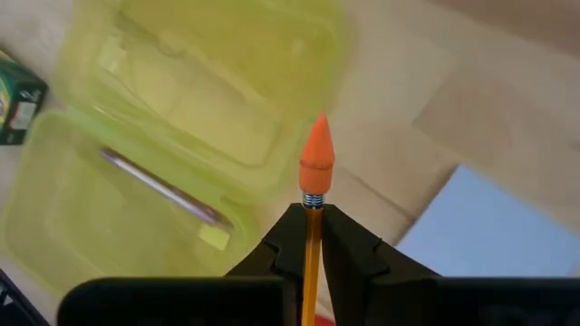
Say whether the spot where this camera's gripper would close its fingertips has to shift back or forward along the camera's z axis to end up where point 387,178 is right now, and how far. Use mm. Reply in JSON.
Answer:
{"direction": "forward", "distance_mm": 91}

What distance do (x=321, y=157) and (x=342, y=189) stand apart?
4.47 inches

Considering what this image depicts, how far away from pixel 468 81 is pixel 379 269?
16.8 centimetres

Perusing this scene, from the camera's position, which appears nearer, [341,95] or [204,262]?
[341,95]

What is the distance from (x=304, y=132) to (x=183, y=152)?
0.351 ft

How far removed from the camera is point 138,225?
268mm

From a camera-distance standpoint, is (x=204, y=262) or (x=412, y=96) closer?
(x=412, y=96)

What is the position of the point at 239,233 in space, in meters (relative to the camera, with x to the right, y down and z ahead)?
(-0.038, 0.054, 0.232)

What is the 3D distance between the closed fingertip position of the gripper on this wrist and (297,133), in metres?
0.11

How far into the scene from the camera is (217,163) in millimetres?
237

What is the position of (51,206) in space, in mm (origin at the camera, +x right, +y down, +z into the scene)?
(-250, 43, 307)

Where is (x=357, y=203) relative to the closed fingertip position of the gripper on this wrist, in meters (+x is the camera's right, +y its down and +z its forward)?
(0.038, 0.009, 0.098)

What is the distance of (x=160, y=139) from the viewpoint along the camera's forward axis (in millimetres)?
253

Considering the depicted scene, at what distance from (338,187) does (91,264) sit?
0.26 metres

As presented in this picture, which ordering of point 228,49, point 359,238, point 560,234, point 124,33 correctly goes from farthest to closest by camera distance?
point 124,33
point 228,49
point 560,234
point 359,238

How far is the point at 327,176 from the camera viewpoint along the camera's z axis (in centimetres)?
9.9

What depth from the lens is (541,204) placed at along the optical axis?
0.17 meters

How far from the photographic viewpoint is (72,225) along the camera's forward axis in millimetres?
298

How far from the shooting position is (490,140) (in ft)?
0.59

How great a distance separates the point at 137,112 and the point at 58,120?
0.10m

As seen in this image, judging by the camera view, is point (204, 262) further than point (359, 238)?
Yes

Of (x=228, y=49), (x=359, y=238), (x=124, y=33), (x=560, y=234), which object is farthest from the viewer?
(x=124, y=33)

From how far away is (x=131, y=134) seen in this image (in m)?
0.26

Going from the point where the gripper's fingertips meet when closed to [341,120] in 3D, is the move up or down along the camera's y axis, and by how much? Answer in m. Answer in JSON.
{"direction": "up", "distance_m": 0.049}

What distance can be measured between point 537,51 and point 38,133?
16.88 inches

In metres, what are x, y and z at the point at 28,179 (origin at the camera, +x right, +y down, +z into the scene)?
(-0.283, 0.016, 0.316)

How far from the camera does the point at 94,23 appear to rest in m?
0.27
